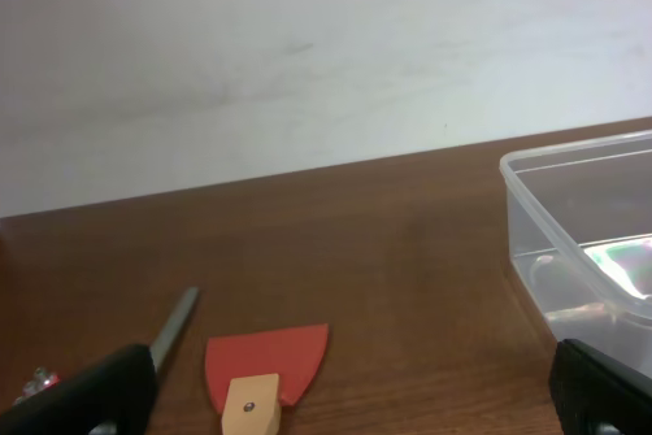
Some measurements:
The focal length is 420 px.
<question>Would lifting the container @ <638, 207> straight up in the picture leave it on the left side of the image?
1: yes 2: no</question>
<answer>2</answer>
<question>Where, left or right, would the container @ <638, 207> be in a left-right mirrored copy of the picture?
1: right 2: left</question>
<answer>2</answer>
